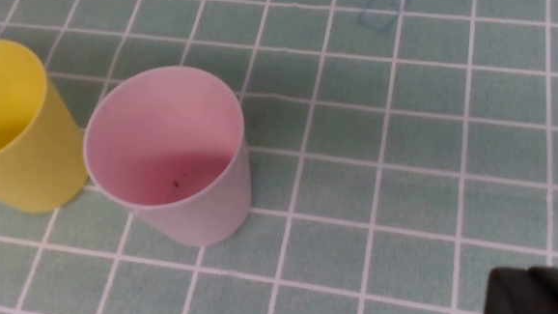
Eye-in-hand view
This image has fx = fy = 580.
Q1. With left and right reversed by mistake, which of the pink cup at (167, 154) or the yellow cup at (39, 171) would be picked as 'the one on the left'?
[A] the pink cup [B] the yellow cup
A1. [A]

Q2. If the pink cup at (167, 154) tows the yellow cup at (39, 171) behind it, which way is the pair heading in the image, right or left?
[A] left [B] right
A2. [B]

